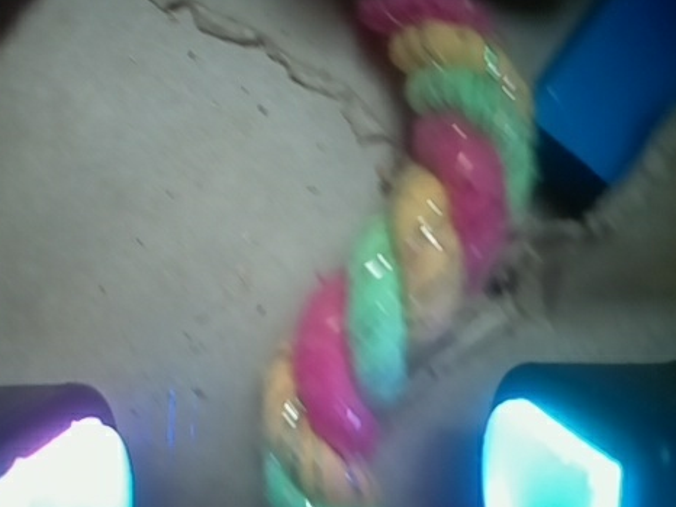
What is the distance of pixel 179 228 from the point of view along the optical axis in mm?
82

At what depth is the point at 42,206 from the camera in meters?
0.08

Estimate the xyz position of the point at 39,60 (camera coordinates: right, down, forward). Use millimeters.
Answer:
(-54, -35, 79)

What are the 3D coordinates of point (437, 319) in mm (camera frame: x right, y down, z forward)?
(13, 8, 63)

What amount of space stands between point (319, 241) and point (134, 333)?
37 mm

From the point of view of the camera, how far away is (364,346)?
0.06 m

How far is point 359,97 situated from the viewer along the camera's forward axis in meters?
0.09

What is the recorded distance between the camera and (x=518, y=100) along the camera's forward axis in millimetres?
71

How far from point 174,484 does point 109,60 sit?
3.01 inches

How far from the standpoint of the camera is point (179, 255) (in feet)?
0.27

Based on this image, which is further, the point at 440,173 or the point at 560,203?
the point at 560,203

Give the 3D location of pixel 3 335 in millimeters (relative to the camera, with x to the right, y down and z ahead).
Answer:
(-58, 14, 76)

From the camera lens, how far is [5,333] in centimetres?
7.6

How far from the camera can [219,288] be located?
83 mm

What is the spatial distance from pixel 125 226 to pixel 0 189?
0.92 inches

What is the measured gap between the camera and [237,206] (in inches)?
3.33

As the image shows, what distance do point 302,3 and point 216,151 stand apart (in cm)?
3.3

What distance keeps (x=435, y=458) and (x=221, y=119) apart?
70 mm

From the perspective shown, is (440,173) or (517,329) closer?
(440,173)

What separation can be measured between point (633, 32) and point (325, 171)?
5.7 centimetres
